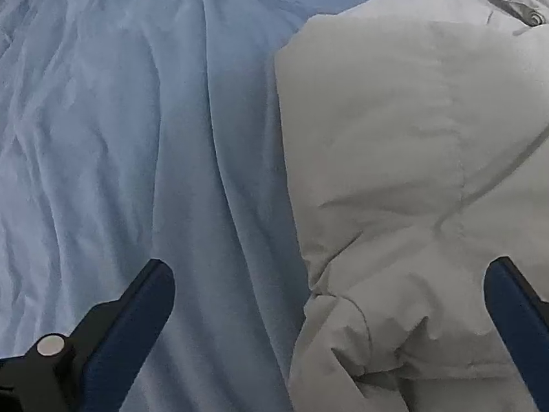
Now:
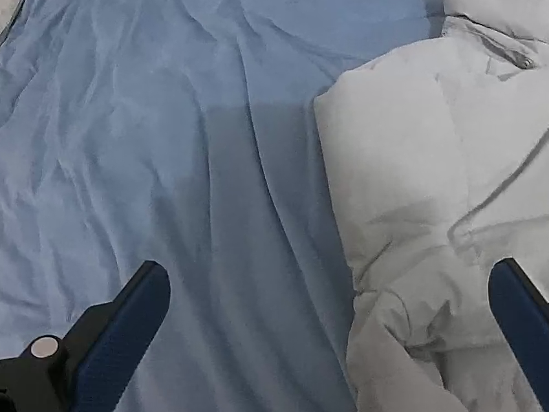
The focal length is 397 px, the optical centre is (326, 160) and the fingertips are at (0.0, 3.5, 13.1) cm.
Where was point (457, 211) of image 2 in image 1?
[447, 199]
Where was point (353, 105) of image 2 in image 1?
[320, 57]
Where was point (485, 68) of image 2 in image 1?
[485, 22]
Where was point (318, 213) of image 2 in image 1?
[271, 193]
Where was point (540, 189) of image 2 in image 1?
out of view
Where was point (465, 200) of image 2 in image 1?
[459, 184]
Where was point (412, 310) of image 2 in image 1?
[375, 329]
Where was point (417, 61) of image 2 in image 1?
[403, 10]
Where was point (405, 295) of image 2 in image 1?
[367, 309]
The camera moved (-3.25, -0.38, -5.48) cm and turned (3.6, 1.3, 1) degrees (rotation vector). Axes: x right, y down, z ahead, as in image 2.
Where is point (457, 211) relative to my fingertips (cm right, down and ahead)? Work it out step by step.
Match in image 1: (447, 199)
Lens distortion: too large to triangulate
Depth ≈ 23.5 cm
Right of the camera ≈ 8.1 cm
Down from the camera ≈ 3.2 cm
Offset = (right, down, depth) − fingertips = (8.1, 3.2, 23.5) − (0.0, 3.5, 13.1) = (8.1, -0.3, 10.4) cm
Is that point where the fingertips would close? no
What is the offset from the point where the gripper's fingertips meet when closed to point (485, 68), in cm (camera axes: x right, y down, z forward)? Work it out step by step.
Match in image 1: (485, 22)
Lens distortion: too large to triangulate
Depth ≈ 30.7 cm
Right of the camera ≈ 13.3 cm
Down from the camera ≈ -7.6 cm
Offset = (right, down, depth) − fingertips = (13.3, -7.6, 30.7) − (0.0, 3.5, 13.1) = (13.3, -11.1, 17.6) cm
Is that point where the fingertips would close? no
